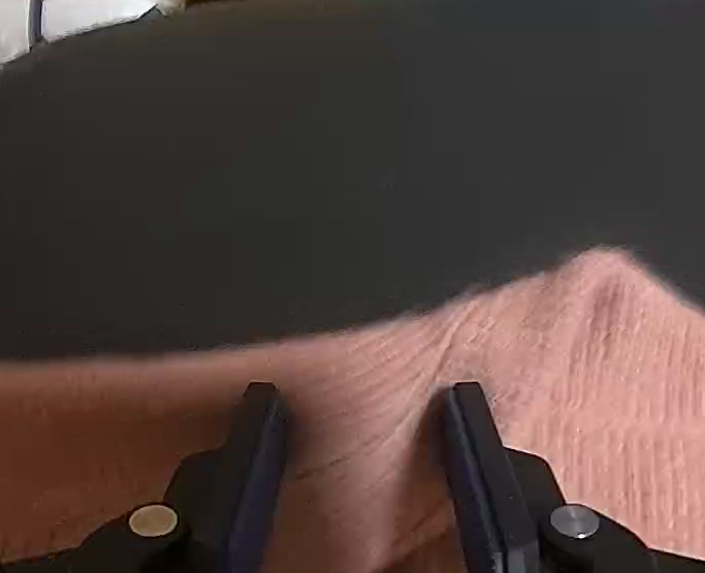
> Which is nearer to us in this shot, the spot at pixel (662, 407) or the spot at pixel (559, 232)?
the spot at pixel (662, 407)
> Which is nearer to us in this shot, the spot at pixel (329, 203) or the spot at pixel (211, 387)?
the spot at pixel (211, 387)
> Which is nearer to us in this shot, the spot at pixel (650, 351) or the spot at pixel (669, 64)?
the spot at pixel (650, 351)
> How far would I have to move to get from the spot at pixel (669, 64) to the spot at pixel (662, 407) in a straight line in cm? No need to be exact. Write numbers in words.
thirteen centimetres
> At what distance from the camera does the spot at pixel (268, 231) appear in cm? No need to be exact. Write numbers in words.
seventeen centimetres
